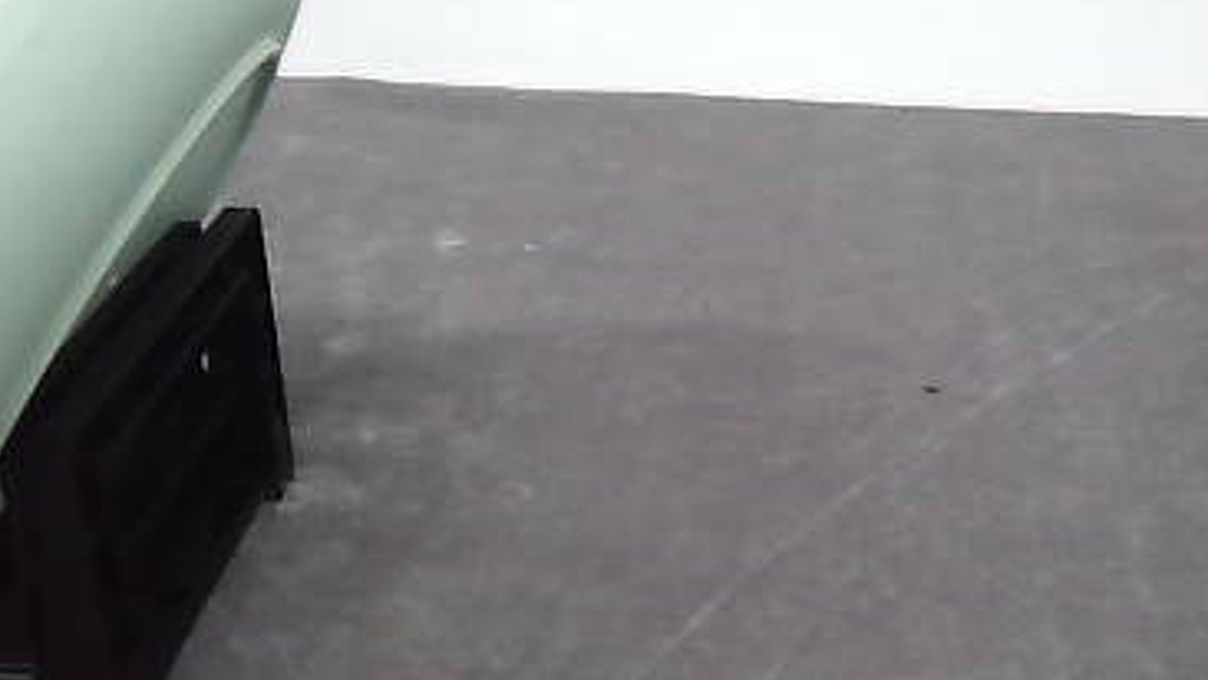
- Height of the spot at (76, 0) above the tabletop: 15.5 cm.
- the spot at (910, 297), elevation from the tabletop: 0.0 cm.
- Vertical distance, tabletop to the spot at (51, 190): 12.9 cm.
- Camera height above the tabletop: 21.6 cm.
